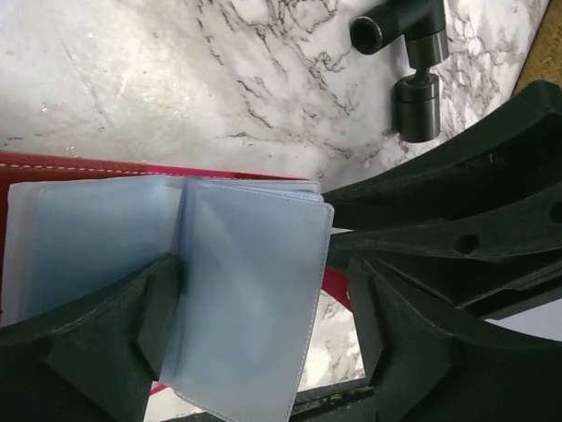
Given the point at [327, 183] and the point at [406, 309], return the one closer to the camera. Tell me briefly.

That's the point at [406, 309].

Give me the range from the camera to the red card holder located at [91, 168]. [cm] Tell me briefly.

Looks like 12.0 cm.

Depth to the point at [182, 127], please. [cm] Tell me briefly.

That's 14.0 cm.

